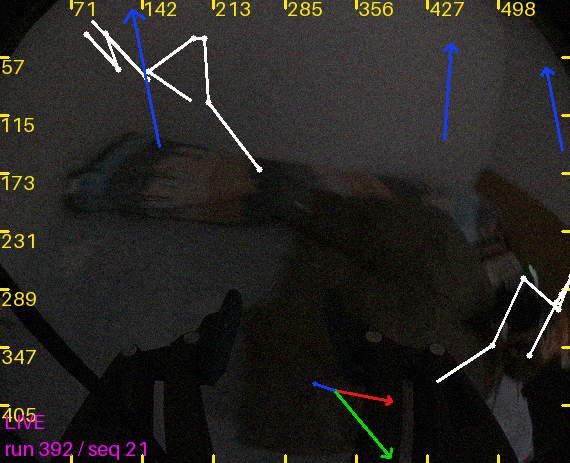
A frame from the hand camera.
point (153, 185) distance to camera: 20 inches
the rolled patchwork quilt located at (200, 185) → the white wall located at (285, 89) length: 23 inches
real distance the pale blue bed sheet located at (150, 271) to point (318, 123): 34 inches
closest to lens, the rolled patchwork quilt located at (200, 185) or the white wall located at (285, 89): the rolled patchwork quilt
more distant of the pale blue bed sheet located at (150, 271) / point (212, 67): point (212, 67)
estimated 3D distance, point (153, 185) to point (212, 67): 25 inches
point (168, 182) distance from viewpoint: 21 inches
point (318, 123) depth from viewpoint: 34 inches
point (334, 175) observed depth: 29 inches
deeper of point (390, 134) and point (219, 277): point (390, 134)
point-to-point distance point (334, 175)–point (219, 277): 21 inches
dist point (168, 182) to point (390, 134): 37 inches
